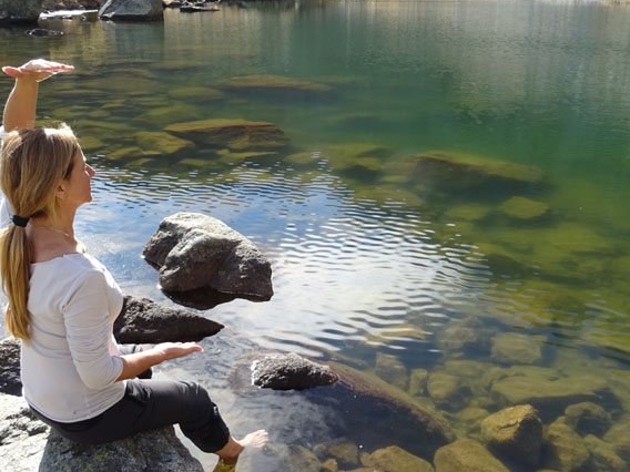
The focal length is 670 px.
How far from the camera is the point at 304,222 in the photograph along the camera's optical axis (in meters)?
9.99

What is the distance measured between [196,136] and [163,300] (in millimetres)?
7509

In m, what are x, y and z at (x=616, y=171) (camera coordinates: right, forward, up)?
(5.71, 12.59, 1.23)

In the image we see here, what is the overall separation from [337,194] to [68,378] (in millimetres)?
8010

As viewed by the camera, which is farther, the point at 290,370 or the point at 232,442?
the point at 290,370

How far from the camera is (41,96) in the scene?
18.9 metres

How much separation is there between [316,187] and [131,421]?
804 cm

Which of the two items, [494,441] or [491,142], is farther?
[491,142]

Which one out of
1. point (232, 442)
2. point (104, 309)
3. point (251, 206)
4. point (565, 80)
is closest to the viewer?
point (104, 309)

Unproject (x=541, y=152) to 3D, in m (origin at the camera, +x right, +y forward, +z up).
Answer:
(4.74, 13.92, 1.75)

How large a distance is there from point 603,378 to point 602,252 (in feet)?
10.9

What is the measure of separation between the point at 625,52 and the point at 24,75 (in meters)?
28.2

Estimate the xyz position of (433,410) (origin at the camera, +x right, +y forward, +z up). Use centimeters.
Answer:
(101, 573, -149)

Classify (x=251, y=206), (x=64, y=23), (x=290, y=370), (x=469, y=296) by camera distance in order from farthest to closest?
(x=64, y=23), (x=251, y=206), (x=469, y=296), (x=290, y=370)

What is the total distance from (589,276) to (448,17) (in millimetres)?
41794

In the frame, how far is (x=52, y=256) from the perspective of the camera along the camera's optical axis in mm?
3293

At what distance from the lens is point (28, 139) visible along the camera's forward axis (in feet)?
10.4

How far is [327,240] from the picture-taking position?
30.5 ft

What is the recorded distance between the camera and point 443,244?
30.2ft

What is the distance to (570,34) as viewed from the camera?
114 ft

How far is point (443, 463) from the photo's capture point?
5.07m

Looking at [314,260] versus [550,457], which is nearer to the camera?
[550,457]

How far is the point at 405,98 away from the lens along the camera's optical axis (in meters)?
19.6
